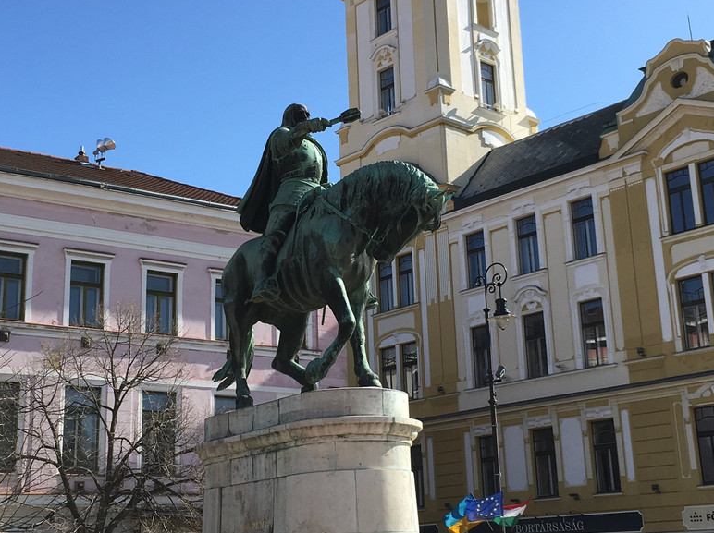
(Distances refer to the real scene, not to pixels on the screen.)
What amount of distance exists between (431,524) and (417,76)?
681 inches

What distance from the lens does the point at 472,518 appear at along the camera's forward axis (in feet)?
78.7

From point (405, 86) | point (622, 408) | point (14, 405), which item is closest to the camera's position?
point (14, 405)

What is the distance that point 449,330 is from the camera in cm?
3723

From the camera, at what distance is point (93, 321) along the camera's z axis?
29.9 meters

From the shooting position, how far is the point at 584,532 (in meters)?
31.1

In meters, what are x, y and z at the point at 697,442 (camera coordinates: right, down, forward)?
(9.12, 4.72, 29.60)

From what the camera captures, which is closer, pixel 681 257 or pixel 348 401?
pixel 348 401

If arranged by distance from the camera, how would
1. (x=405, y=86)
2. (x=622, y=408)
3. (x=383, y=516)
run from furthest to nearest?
(x=405, y=86) > (x=622, y=408) > (x=383, y=516)

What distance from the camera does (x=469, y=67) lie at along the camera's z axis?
43790 mm

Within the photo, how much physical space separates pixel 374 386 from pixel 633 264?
23.3 m

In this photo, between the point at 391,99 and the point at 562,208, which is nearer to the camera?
the point at 562,208

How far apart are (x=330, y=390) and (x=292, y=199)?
2295mm

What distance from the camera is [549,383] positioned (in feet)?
111

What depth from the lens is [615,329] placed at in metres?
32.3

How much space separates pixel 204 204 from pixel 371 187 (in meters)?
22.3

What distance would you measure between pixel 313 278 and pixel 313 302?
490 millimetres

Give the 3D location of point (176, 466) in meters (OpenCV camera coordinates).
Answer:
(-4.39, 4.85, 26.57)

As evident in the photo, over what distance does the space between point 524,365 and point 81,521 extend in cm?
1604

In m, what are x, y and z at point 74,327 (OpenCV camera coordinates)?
(-7.63, 1.65, 29.37)

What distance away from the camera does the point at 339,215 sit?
10582 millimetres

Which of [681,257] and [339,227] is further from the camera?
[681,257]

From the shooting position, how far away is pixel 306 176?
11.8 metres
